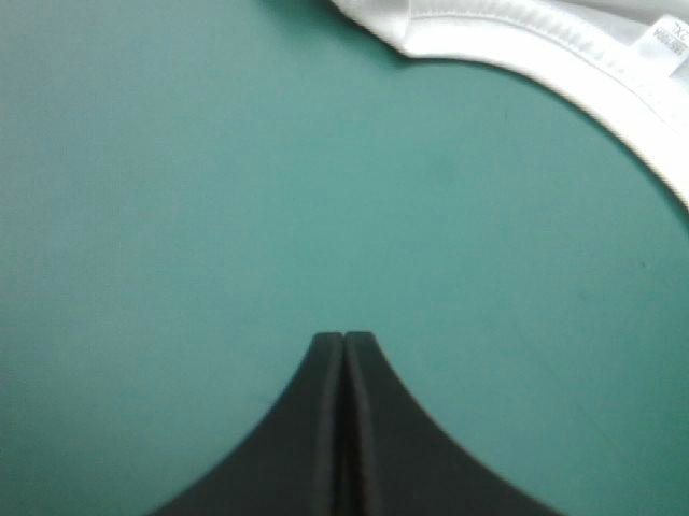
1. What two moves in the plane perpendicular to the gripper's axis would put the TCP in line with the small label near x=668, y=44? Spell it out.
right by eleven centimetres / up by seven centimetres
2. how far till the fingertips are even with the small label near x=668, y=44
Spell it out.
eight centimetres
